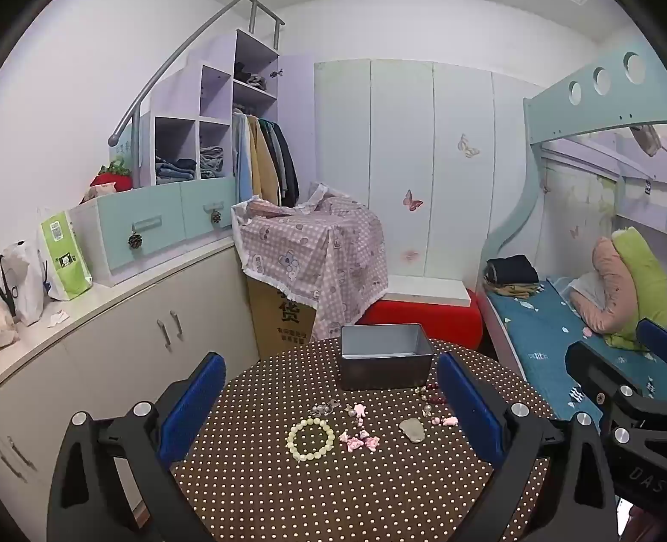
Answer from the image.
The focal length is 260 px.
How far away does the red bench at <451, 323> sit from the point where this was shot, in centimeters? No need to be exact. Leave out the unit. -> 140
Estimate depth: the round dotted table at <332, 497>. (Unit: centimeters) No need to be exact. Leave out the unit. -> 22
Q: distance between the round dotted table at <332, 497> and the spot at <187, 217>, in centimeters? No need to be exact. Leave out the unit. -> 107
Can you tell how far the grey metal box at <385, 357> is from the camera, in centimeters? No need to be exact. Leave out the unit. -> 37
